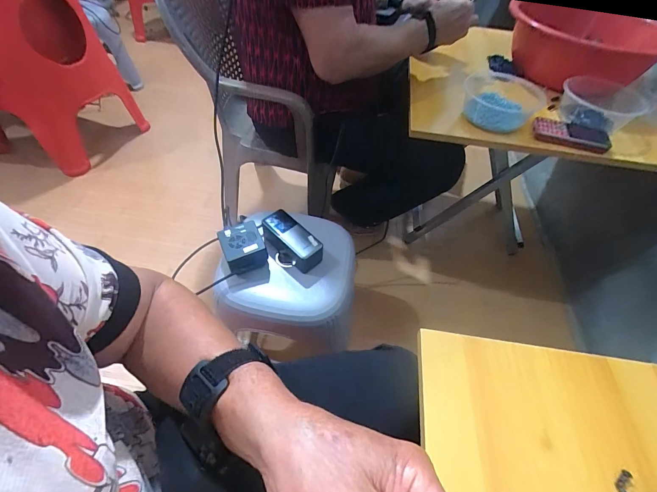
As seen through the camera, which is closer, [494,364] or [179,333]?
[179,333]

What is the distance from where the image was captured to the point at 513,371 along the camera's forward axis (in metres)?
0.336

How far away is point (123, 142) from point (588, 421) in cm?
166.8

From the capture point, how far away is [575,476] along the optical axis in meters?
0.281

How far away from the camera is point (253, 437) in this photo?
0.600ft

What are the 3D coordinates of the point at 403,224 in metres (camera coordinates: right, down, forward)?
(0.271, -0.079, 1.189)

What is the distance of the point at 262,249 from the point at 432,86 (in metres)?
0.533

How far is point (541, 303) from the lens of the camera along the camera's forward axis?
3.026ft

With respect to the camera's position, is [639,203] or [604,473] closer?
[604,473]

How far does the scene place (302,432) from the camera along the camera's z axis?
172 mm

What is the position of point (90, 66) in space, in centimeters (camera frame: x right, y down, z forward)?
(-73.5, -55.4, 101.9)

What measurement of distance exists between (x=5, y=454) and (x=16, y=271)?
78mm

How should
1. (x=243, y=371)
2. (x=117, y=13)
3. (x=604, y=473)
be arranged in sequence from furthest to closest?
(x=117, y=13) → (x=604, y=473) → (x=243, y=371)

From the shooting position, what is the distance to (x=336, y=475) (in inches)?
6.15

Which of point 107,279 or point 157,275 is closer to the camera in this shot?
point 107,279

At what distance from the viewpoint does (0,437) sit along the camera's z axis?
140 mm

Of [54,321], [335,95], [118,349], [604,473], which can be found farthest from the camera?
[335,95]

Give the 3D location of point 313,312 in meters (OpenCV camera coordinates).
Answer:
(-0.027, 0.118, 0.585)

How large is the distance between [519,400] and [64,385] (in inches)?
14.41

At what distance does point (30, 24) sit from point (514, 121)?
1.164 m

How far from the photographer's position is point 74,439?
17.3cm

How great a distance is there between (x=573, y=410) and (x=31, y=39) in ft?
4.393

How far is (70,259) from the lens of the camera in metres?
0.208
